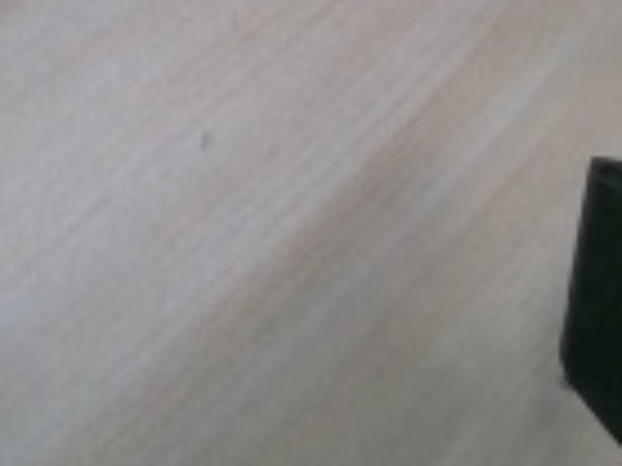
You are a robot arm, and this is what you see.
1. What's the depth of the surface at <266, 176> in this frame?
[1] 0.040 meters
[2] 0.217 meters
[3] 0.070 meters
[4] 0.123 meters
4
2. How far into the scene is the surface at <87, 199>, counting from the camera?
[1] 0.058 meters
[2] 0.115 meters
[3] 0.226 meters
2
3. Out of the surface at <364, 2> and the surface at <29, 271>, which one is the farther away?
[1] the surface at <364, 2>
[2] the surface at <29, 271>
1
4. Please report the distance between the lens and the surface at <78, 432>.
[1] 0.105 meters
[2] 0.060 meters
1
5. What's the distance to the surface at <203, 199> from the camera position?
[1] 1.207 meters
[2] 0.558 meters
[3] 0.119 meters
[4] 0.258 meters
3
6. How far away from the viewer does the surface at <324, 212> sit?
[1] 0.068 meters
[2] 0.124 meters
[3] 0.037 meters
2
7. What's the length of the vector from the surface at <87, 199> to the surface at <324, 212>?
0.030 meters.
